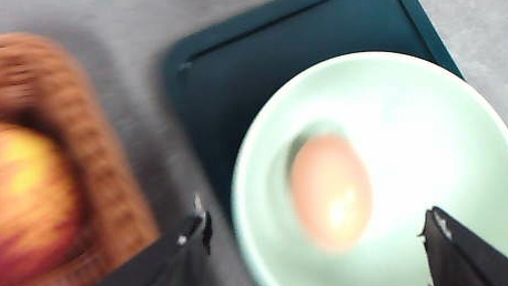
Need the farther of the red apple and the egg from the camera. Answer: the egg
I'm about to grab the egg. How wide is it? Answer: around 4.6 cm
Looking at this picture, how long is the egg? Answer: around 6.4 cm
